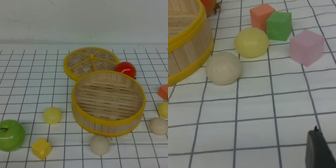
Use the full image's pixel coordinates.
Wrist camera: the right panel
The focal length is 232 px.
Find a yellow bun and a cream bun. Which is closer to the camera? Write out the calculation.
Yellow bun: pixel (251, 42), depth ≈ 35.9 cm
Cream bun: pixel (223, 68), depth ≈ 32.4 cm
Comparison: 32.4 < 35.9
Closer: cream bun
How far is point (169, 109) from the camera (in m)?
0.315
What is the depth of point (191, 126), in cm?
28.7
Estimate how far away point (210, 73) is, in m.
0.334
